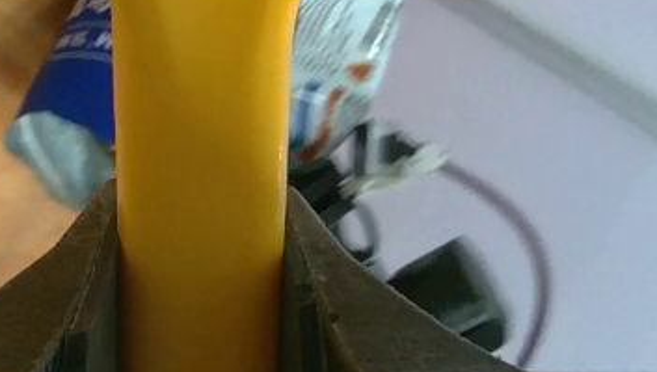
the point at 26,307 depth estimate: 8.6 cm.
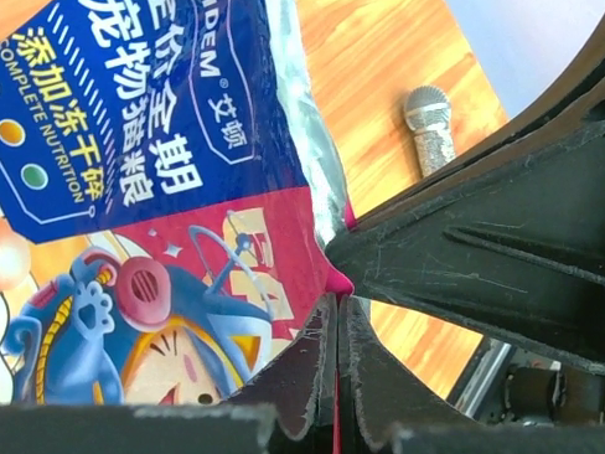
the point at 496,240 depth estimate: 13.7 cm.
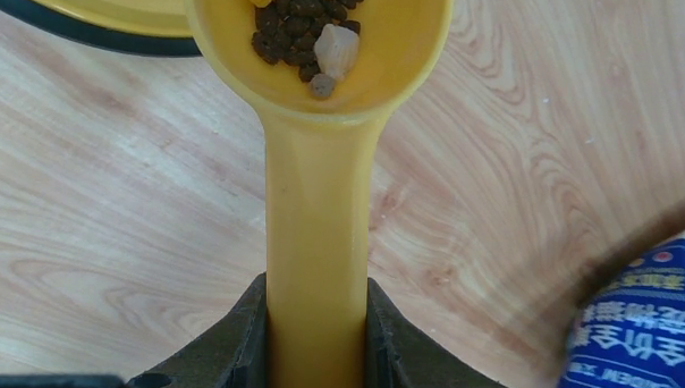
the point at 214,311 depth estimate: 26.7 cm.
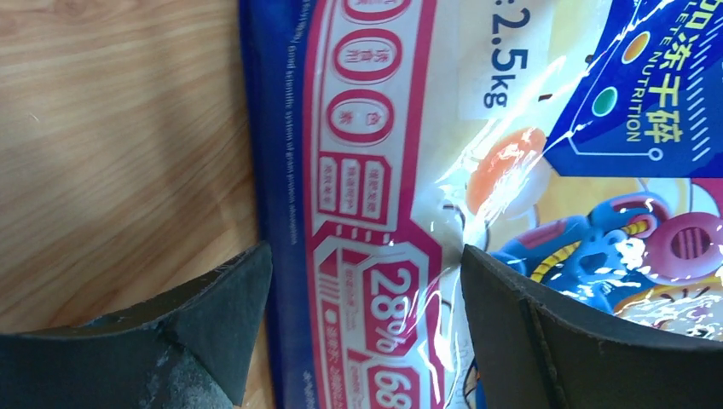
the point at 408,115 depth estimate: 12.7 cm.
